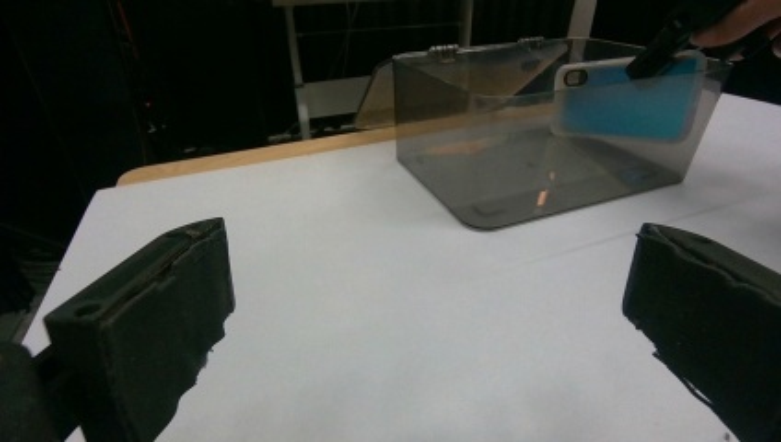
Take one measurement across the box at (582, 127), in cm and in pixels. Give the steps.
Real size: about 26.0 cm
Opposite edges: (396, 143), (709, 117)
Size in pixels = sqrt((709 - 396)^2 + (143 - 117)^2) = 314 px
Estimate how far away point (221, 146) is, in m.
1.75
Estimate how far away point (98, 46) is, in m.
1.13
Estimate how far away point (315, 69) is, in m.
1.69
